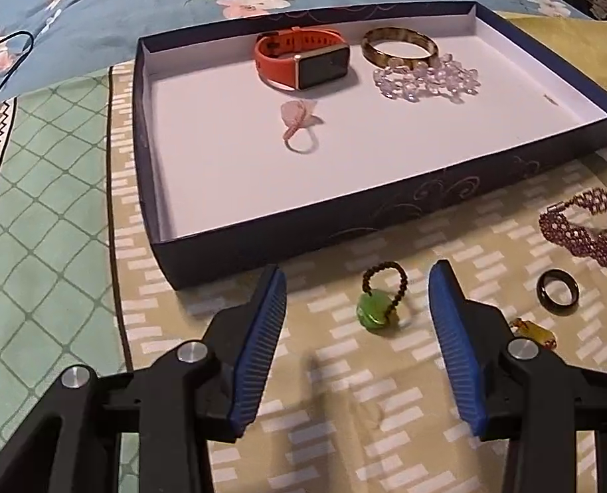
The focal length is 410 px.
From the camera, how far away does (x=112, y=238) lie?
181 millimetres

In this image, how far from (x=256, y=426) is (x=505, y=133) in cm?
21.9

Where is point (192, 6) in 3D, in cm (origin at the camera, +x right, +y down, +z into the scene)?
(-15.2, -29.6, 44.6)

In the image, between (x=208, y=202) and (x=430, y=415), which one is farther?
(x=208, y=202)

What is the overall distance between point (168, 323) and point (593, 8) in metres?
1.746

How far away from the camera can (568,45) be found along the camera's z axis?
32.3 centimetres

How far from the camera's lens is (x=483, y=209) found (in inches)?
7.61

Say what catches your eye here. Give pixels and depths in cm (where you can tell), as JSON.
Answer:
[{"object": "patterned cloth", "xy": [40, 206], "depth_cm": 19.0}, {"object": "small pink ring", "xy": [297, 127]}, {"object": "orange watch", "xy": [303, 60], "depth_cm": 23.1}, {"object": "black ring", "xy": [558, 290]}, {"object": "small yellow charm", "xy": [533, 330]}, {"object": "dark blue tray", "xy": [379, 210], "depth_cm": 17.1}]

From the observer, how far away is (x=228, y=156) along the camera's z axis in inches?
8.41

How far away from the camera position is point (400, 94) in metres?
0.251

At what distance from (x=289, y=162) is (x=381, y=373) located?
0.118 meters

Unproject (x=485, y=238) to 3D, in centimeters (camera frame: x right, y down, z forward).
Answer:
(8.6, -0.2, 18.3)

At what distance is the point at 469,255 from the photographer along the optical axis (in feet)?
0.582

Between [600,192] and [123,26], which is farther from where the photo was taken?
[123,26]

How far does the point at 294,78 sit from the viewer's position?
0.239 meters

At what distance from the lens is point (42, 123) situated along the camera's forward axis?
9.12 inches

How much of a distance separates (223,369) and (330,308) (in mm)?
84

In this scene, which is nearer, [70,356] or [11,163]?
[70,356]
